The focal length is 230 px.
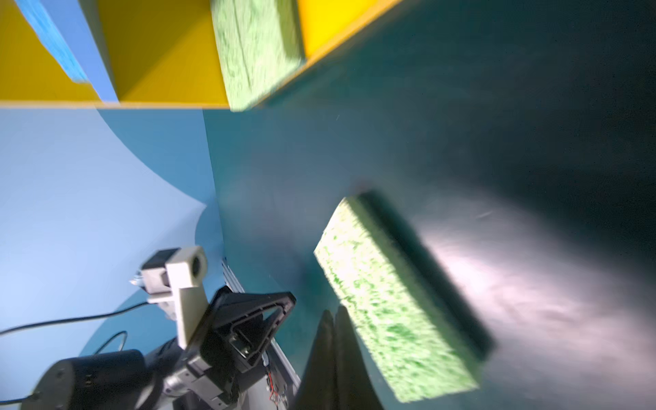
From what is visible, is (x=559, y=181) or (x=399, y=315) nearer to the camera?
(x=559, y=181)

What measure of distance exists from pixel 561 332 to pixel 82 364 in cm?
32.4

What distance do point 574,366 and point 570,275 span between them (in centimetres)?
3.8

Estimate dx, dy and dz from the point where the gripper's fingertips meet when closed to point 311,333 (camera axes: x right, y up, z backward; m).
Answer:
(-0.021, -0.119, -0.194)

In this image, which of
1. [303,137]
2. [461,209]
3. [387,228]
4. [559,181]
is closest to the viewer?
[559,181]

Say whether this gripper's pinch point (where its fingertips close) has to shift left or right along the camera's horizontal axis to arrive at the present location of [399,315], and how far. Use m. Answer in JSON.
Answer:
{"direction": "right", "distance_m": 0.044}

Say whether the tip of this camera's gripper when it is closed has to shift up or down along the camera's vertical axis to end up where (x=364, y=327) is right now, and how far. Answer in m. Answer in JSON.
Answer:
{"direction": "down", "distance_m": 0.044}

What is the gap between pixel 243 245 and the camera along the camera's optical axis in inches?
18.39

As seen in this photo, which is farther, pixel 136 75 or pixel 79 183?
pixel 79 183

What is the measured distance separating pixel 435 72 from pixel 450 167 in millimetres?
46

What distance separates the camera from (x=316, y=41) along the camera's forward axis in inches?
6.62

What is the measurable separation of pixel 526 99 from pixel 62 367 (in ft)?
1.14

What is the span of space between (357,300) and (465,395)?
0.08 m

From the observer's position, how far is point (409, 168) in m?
0.14

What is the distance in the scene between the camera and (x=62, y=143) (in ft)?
1.47

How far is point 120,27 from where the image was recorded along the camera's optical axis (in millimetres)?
215

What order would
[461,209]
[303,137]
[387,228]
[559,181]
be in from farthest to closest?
[303,137]
[387,228]
[461,209]
[559,181]

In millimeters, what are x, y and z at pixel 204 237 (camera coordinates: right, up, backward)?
(-358, -129, -655)

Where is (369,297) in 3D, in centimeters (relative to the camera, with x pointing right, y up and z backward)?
(2.8, -7.0, -15.8)

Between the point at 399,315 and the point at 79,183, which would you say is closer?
the point at 399,315

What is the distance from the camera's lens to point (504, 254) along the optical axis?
109 mm

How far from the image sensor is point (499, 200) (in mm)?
106

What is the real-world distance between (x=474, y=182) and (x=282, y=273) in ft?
0.93

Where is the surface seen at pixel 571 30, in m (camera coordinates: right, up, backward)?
(0.085, 0.052, -0.080)

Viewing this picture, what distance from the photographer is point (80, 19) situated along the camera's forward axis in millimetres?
102

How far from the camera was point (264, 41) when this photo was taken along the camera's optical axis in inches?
7.21

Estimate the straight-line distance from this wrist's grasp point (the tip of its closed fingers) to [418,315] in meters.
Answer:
0.06
